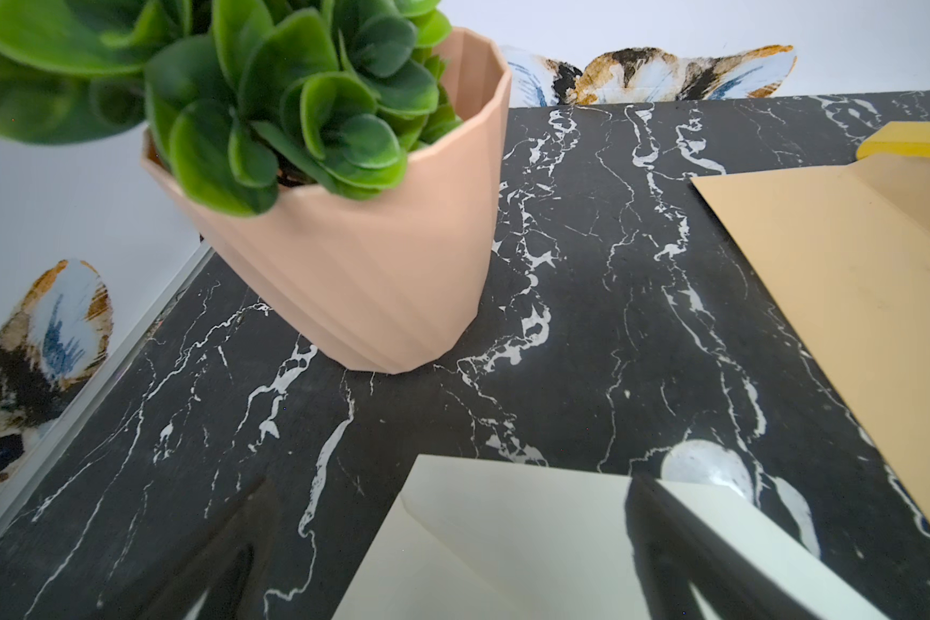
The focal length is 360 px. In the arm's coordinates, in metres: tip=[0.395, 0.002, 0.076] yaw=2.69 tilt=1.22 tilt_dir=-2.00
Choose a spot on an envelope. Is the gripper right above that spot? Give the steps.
Envelope: pixel (858, 239)
Spot straight below the gripper: (467, 544)
Gap right in the picture ≈ 0.239 m
Gap up in the picture ≈ 0.137 m
Picture right, in the arm's axes = (cos(yaw), sin(yaw)) = (cos(2.69), sin(2.69)) = (-0.900, 0.436)
Picture up, in the arm's axes = (-sin(yaw), cos(yaw)) = (-0.436, -0.900)
Move = gap right × picture right + gap up × picture up = 0.239 × (-0.900, 0.436) + 0.137 × (-0.436, -0.900) = (-0.275, -0.019) m
New position = tip + move = (0.395, 0.002) + (-0.275, -0.019) = (0.120, -0.017) m
Distance to move = √((-0.275)² + (-0.019)²) = 0.276 m
Lined up (within 0.02 m)? 0.276 ≥ 0.02, so no
